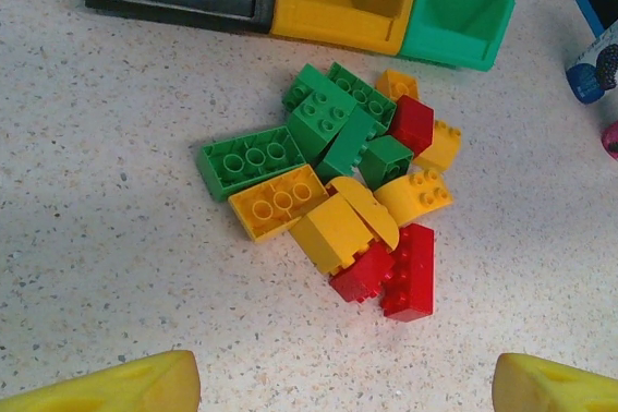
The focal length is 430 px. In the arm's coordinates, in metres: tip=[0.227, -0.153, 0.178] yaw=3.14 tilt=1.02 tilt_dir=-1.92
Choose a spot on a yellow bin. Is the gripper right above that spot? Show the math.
Yellow bin: pixel (344, 8)
Spot straight below the gripper: (196, 406)
Offset right in the picture: about 0.061 m
Offset up in the picture: about 0.290 m
Picture right, in the arm's axes = (cos(yaw), sin(yaw)) = (cos(3.14), sin(3.14)) = (-1.000, 0.002)
Picture up, in the arm's axes = (-sin(yaw), cos(yaw)) = (-0.002, -1.000)
Move = offset right * picture right + offset up * picture up = 0.061 * (-1.000, 0.002) + 0.290 * (-0.002, -1.000) = (-0.062, -0.290) m
Goal = tip + move = (0.227, -0.153) + (-0.062, -0.290) = (0.165, -0.443) m
Distance to move = sqrt((-0.062)^2 + (-0.290)^2) = 0.297 m
Lined up (within 0.02 m)? 0.297 >= 0.02, so no
